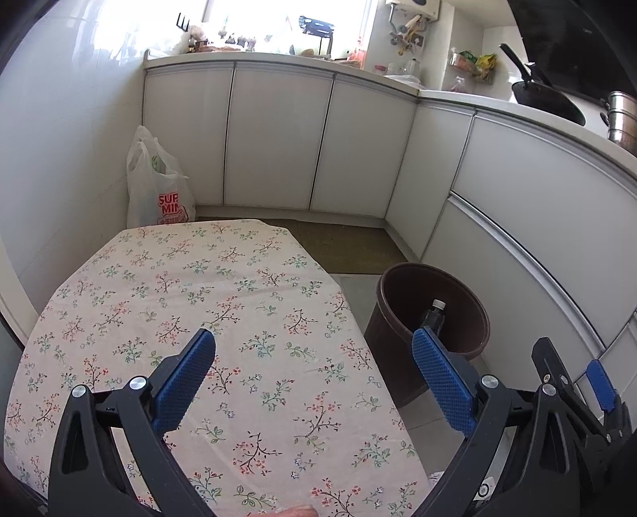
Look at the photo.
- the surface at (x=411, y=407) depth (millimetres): 523
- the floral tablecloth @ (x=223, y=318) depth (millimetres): 363
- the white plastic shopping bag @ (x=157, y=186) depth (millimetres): 752
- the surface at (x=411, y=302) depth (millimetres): 579
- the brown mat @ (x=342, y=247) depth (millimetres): 1105
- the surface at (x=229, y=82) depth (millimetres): 735
